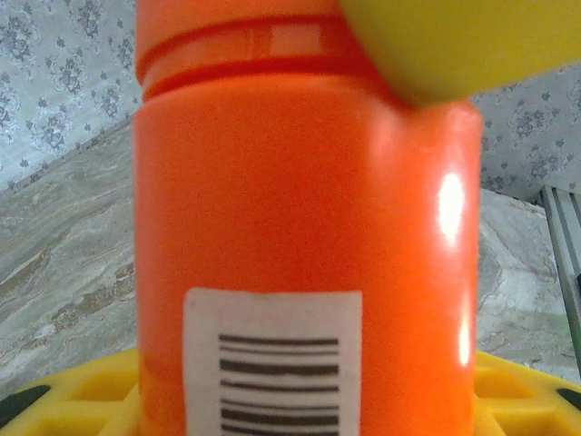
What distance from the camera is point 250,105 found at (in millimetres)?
42

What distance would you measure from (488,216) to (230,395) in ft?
1.944

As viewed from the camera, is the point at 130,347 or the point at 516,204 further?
the point at 516,204

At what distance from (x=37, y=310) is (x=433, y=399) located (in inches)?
16.43

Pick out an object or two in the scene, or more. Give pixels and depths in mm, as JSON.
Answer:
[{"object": "bottle", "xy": [300, 201], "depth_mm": 42}]

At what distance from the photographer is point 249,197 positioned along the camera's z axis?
0.043m

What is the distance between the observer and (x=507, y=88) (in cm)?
56.6

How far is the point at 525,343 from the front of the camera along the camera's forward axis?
1.283 ft

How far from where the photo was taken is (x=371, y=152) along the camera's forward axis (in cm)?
4.2

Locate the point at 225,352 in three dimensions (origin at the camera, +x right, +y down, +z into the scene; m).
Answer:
(-0.009, 0.017, 0.045)

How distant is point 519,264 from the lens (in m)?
0.481

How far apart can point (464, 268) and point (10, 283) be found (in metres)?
0.460

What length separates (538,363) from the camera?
375 mm

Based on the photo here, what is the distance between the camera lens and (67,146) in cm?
54.8

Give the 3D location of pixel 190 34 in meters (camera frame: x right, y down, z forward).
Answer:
(-0.013, -0.023, 0.045)

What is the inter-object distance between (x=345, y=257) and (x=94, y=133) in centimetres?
66.0

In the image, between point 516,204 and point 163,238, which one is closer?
point 163,238

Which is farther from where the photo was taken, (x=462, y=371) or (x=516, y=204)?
(x=516, y=204)
